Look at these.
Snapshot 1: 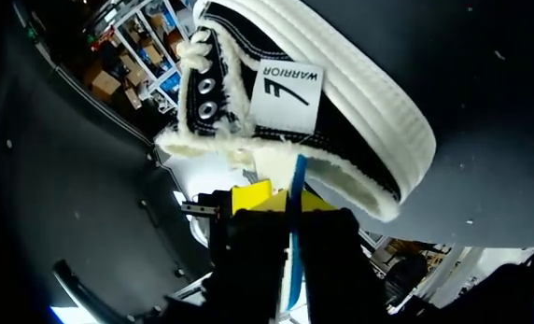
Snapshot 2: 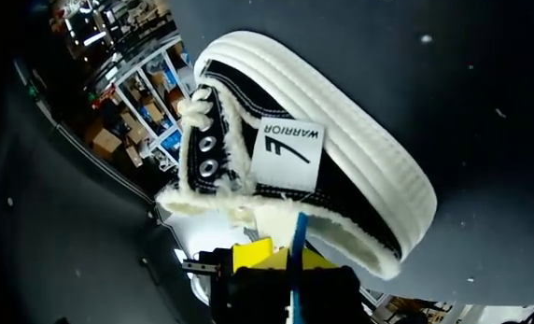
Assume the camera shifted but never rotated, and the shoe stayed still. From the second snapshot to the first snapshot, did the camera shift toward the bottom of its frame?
Yes
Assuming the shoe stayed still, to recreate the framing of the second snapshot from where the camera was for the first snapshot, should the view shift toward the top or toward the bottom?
Toward the top
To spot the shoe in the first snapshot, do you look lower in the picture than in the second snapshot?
No
